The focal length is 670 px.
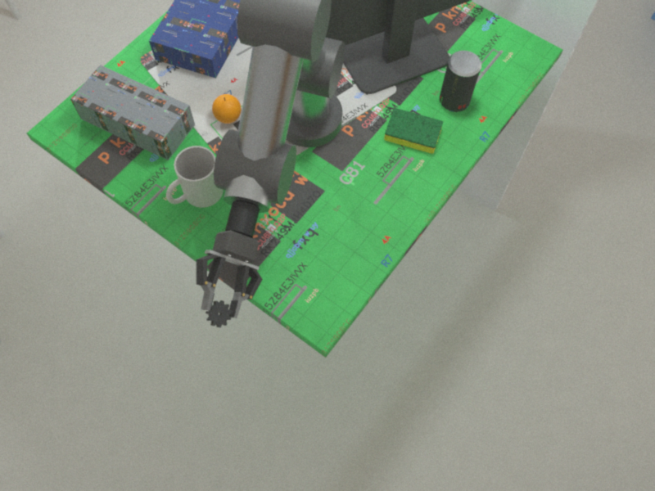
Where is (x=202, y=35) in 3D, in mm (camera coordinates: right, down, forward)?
(-265, -446, 1421)

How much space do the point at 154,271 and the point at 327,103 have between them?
1.07 m

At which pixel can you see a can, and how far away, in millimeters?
(459, 80), 1320 millimeters

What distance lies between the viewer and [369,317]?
2.10 metres

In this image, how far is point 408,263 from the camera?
2.18 metres

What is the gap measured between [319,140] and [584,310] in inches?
47.08

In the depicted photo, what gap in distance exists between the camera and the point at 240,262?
111.8 centimetres

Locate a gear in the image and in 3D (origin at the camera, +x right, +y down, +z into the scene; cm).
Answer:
(223, 313), at (-17.1, 11.2, 109.7)

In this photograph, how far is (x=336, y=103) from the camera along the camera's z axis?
137.7 centimetres

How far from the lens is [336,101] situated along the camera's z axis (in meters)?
1.38

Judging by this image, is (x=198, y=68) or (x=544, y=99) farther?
(x=544, y=99)

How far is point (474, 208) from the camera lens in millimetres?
2266

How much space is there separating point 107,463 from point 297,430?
0.55 m

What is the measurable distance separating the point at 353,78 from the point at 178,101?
1.234 feet

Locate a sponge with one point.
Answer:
(413, 130)

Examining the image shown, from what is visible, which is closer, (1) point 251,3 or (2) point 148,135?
(1) point 251,3

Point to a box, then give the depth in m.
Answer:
(133,112), 1.325 m

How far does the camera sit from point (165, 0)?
2665mm

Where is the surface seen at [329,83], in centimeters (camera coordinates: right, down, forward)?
(0.4, -28.9, 119.6)

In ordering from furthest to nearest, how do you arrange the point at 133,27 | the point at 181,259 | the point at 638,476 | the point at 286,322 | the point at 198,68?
1. the point at 133,27
2. the point at 181,259
3. the point at 638,476
4. the point at 198,68
5. the point at 286,322

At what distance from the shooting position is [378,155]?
4.483 feet
